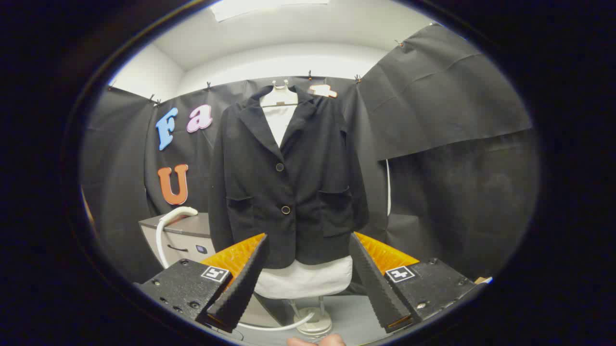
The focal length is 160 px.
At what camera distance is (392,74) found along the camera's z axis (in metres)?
0.608

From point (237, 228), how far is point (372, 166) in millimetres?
886

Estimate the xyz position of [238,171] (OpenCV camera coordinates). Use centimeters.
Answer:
(-19.1, -0.8, 37.2)

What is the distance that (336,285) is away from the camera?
1.233ft

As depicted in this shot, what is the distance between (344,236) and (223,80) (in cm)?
138.4

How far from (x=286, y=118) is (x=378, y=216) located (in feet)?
2.967

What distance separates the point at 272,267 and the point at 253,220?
6.19 inches

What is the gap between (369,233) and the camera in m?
0.955

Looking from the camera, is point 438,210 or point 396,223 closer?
point 438,210

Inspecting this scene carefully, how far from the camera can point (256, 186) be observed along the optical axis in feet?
1.223

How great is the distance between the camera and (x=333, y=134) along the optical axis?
0.454 meters

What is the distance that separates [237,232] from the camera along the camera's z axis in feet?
1.078

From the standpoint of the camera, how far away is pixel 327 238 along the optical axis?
0.389 metres

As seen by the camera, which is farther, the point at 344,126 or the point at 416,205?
the point at 416,205

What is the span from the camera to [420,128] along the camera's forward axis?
0.553 meters

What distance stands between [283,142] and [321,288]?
531 mm

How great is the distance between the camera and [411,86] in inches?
20.38

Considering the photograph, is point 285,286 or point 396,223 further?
point 396,223

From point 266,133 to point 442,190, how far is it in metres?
0.799

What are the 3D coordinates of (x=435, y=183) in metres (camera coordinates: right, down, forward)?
(0.609, 0.050, 0.582)

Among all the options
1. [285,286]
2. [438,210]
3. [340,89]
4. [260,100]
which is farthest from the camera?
[340,89]

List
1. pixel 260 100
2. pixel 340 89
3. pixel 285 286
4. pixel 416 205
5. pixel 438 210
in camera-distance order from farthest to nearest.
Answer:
pixel 340 89 > pixel 416 205 > pixel 438 210 > pixel 260 100 > pixel 285 286

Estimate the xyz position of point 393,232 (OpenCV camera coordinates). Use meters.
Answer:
(0.553, 0.450, 0.876)
